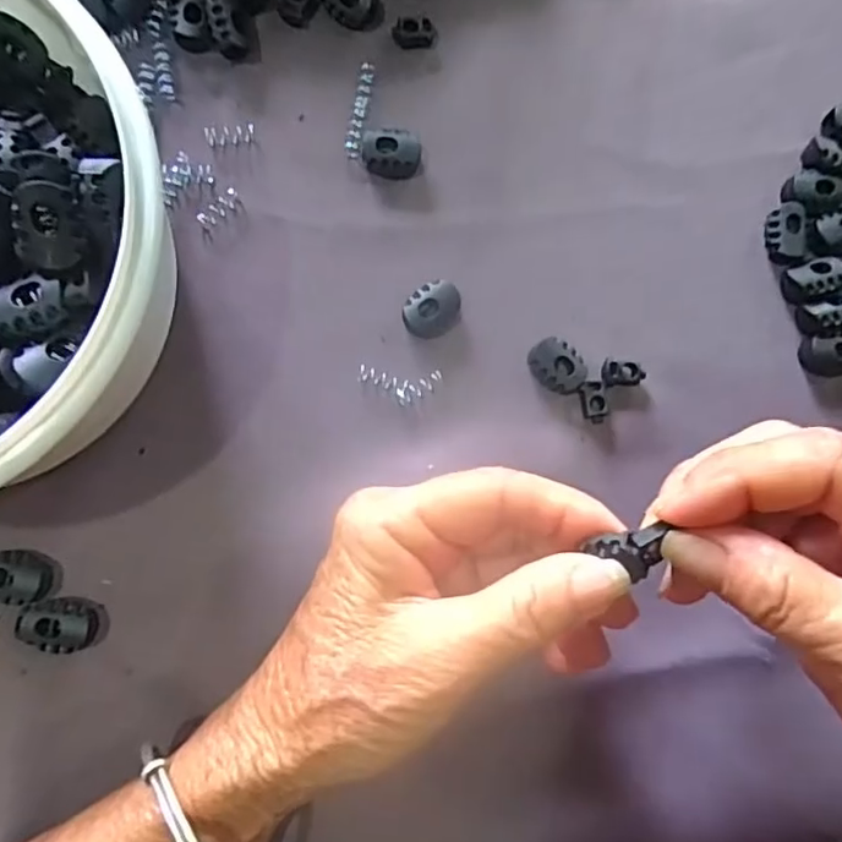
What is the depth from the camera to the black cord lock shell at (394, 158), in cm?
26.0
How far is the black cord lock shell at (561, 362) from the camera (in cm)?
26.1
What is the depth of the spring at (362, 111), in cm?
26.4
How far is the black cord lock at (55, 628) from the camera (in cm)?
23.5
